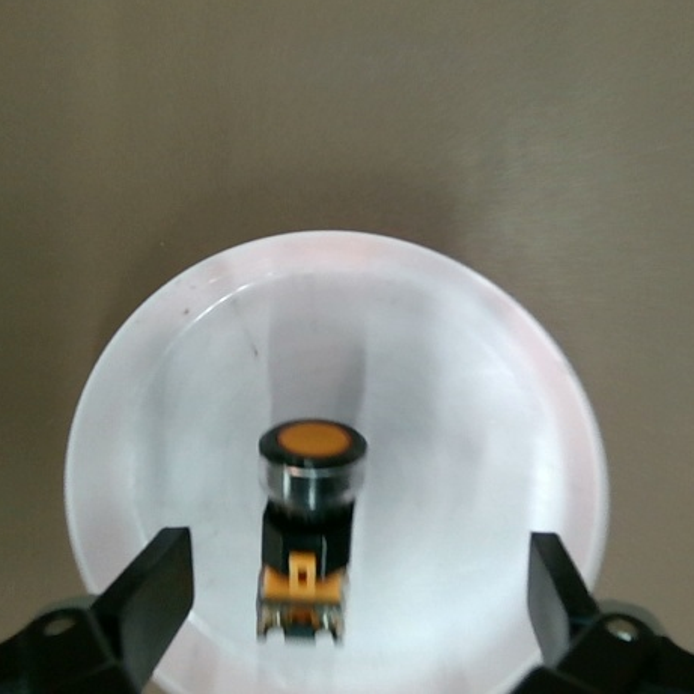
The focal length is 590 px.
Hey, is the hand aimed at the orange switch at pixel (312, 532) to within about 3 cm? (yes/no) yes
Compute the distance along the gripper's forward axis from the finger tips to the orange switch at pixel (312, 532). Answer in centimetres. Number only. 1.1
